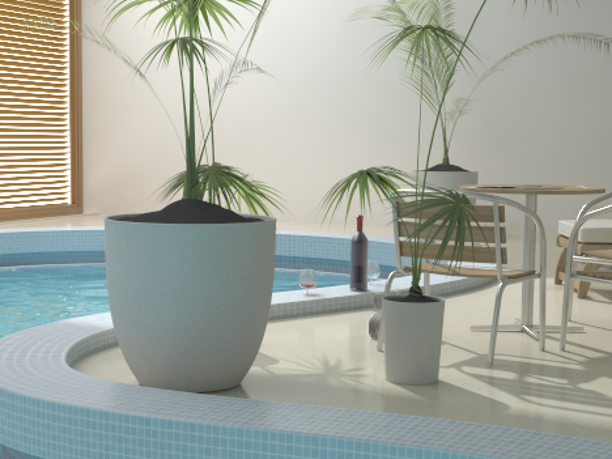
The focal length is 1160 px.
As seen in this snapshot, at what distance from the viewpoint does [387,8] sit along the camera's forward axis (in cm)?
1007

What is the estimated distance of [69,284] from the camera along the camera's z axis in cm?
947

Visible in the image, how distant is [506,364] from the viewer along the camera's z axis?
16.4 ft

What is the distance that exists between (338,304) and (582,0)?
6.65 m

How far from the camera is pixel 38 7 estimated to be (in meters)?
13.8

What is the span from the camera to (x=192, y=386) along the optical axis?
427cm

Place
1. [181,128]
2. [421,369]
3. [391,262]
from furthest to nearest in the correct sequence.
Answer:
[181,128]
[391,262]
[421,369]

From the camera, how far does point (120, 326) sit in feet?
14.1

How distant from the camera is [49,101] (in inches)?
551

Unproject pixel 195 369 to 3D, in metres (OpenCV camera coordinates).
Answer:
(-0.41, 0.51, 4.23)

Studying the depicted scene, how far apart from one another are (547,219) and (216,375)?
8441mm

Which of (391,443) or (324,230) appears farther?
(324,230)

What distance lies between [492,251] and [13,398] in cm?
217

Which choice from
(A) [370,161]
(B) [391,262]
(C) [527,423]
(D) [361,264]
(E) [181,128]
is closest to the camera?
(C) [527,423]

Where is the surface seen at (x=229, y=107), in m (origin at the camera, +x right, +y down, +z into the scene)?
(-0.89, -1.41, 13.49)

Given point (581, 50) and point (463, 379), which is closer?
point (463, 379)

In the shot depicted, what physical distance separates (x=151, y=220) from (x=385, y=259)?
5827mm

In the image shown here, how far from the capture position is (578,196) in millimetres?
12070

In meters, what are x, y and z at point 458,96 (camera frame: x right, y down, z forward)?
(1.61, -1.41, 12.47)

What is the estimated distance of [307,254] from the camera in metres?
10.6

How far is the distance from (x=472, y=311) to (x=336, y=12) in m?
7.05

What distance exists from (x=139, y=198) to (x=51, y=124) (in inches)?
55.3

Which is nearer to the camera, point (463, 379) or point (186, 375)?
point (186, 375)
